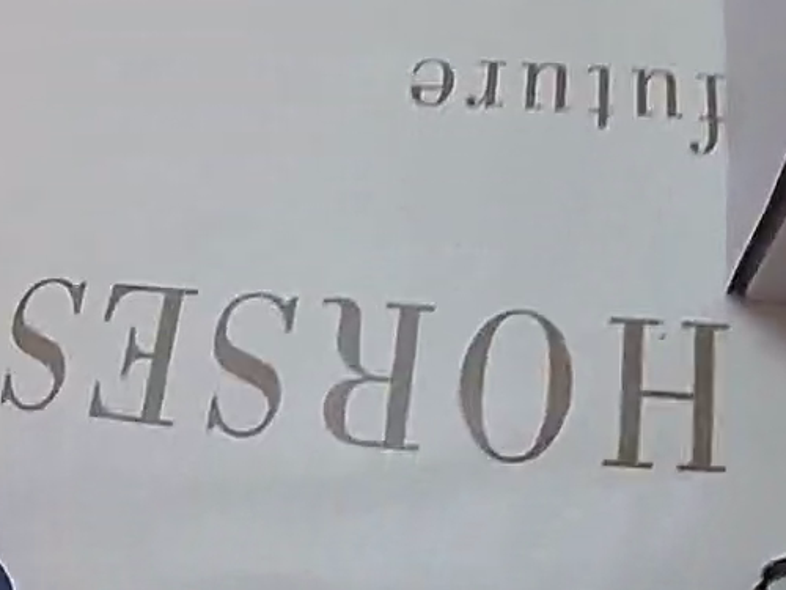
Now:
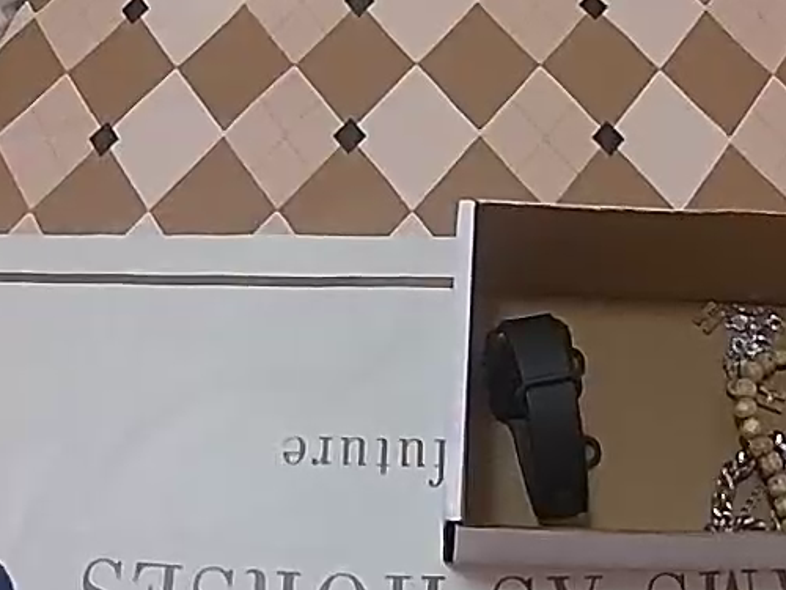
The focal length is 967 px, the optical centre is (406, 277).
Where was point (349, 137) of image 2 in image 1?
out of view
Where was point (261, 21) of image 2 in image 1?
out of view
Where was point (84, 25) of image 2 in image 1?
out of view
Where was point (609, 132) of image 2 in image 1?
out of view
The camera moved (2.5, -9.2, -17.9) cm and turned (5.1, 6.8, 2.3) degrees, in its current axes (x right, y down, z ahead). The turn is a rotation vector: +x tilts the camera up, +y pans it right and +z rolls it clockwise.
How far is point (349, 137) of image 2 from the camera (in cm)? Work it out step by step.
Same point in image 1: out of view, so can't triangulate
Depth by eye ≈ 45.0 cm
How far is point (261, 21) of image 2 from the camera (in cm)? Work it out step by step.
Same point in image 1: out of view, so can't triangulate
Depth by eye ≈ 48.4 cm
